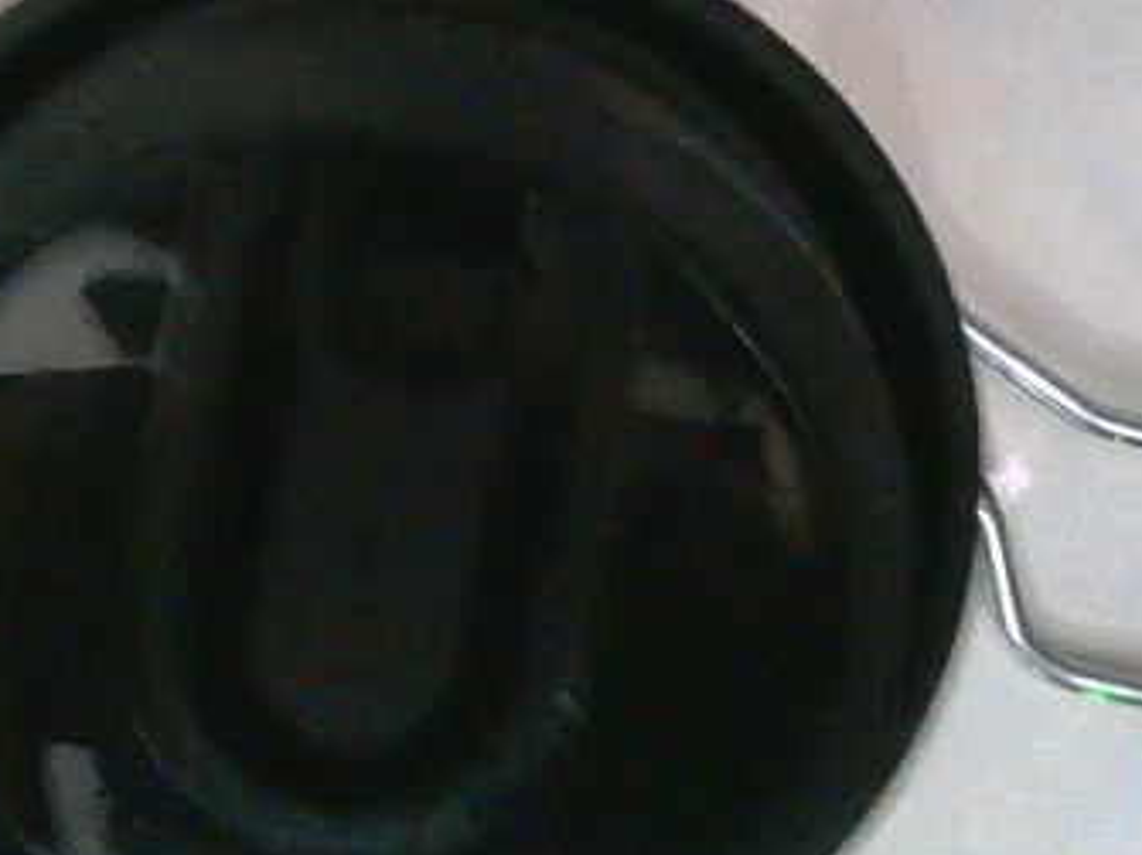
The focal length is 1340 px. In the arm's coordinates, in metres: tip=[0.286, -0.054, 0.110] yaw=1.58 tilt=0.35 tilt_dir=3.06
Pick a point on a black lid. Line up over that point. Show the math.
Black lid: at (363, 618)
Going straight down, the gripper lands at: (527, 720)
Gap right in the image ~ -0.012 m
Gap up in the image ~ 0.006 m
Image right, in the arm's axes = (cos(yaw), sin(yaw)) = (cos(1.58), sin(1.58)) = (-0.009, 1.000)
Image up, in the arm's axes = (-sin(yaw), cos(yaw)) = (-1.000, -0.009)
Move = gap right * image right + gap up * image up = -0.012 * (-0.009, 1.000) + 0.006 * (-1.000, -0.009) = (-0.006, -0.012) m
Target = tip + move = (0.286, -0.054) + (-0.006, -0.012) = (0.280, -0.066) m
Length of the move = sqrt((-0.006)**2 + (-0.012)**2) = 0.013 m
Lined up before moving (within 0.02 m)? 0.013 < 0.02, so yes
